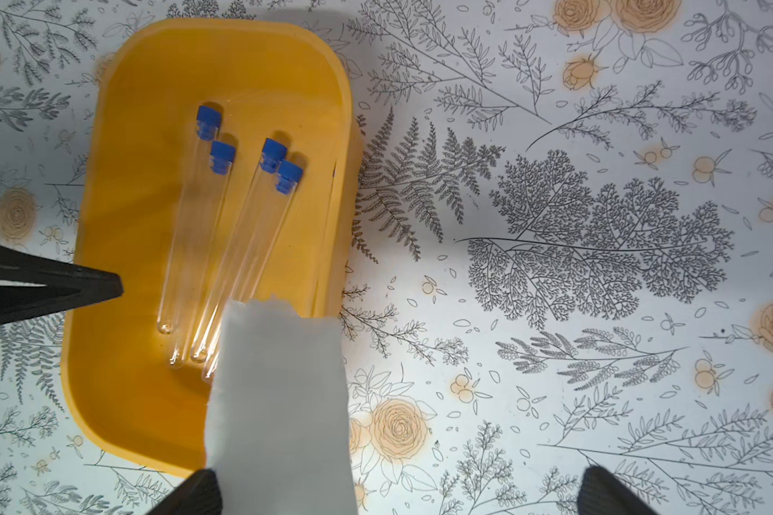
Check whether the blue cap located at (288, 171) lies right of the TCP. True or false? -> False.
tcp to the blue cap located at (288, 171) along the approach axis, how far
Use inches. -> Looks like 7.9 in.
